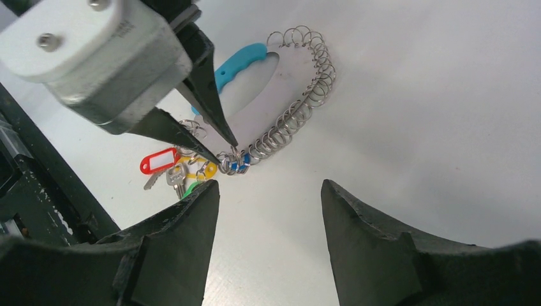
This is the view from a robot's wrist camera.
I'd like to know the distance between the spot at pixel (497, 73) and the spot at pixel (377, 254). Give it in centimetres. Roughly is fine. 26cm.
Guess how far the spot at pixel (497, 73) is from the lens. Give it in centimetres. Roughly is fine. 24cm.
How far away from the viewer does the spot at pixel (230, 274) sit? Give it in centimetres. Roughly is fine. 24cm.
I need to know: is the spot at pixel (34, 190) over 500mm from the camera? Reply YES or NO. NO.
